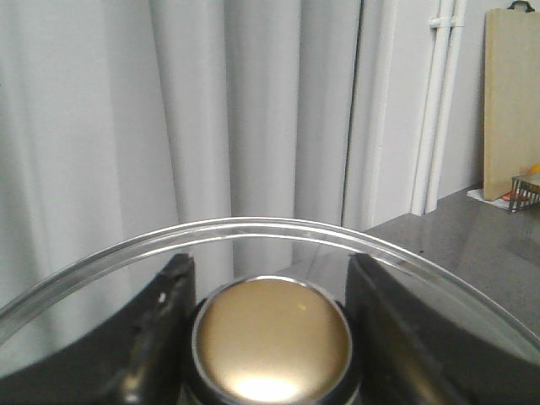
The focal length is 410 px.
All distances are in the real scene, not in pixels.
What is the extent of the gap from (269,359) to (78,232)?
1.315 ft

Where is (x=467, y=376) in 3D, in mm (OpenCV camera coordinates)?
(29, 28, 62)

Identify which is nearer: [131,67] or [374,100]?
[131,67]

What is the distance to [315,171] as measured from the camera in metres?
0.68

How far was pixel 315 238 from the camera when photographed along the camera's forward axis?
260 mm

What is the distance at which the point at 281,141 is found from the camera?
59.0cm

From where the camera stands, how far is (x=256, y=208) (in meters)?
0.63

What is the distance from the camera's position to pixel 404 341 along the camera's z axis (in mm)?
76

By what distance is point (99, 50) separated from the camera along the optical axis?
0.38m

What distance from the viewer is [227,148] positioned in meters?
0.53

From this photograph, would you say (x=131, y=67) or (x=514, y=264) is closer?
(x=131, y=67)

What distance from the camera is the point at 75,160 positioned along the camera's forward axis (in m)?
0.41

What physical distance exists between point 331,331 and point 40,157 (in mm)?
395

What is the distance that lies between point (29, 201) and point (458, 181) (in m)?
0.85

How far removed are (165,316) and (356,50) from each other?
0.65 meters

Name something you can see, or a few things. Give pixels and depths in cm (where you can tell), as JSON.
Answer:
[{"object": "round glass lid", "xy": [253, 225]}, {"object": "wooden board", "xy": [511, 92], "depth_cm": 91.1}]

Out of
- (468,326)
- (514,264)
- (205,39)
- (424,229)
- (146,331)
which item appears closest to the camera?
(146,331)

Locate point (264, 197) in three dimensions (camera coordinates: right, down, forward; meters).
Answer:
(-0.009, 0.018, 0.621)
